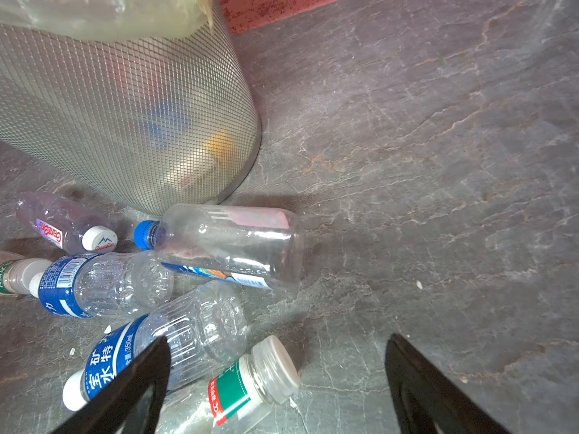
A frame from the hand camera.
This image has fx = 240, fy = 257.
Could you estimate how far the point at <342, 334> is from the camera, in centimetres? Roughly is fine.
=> That's 21 cm.
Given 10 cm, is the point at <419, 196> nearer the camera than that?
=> no
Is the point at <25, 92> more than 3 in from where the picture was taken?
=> yes
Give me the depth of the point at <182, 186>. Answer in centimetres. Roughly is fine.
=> It's about 25 cm away.
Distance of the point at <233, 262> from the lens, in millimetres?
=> Depth: 197 mm.
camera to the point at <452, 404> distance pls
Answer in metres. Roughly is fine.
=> Close to 0.07 m.
